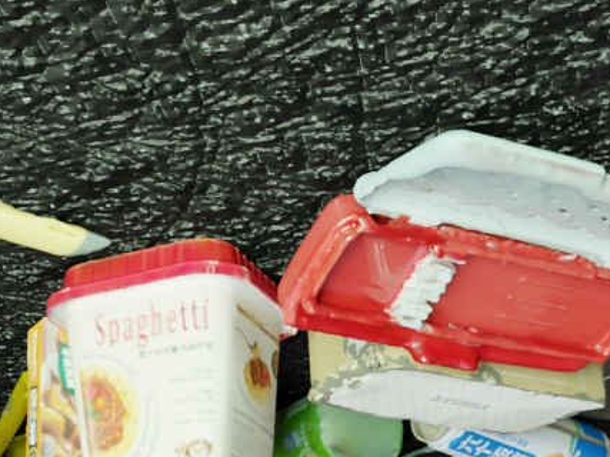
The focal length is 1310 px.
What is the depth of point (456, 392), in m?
0.728
